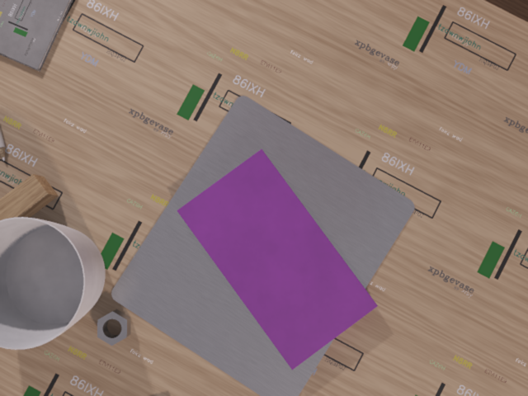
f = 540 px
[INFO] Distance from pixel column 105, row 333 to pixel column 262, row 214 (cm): 25.8 centimetres
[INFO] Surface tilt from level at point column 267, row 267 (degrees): 0 deg
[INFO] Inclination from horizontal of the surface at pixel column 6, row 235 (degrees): 85 deg
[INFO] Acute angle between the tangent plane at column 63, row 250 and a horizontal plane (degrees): 0 deg
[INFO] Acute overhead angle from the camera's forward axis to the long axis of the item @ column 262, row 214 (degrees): 35 deg
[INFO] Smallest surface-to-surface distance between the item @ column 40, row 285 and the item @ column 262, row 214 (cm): 11.7 centimetres
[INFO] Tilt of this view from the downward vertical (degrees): 3 deg
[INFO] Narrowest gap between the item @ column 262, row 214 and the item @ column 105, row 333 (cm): 13.6 centimetres
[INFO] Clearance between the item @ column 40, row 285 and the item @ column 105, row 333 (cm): 1.6 centimetres
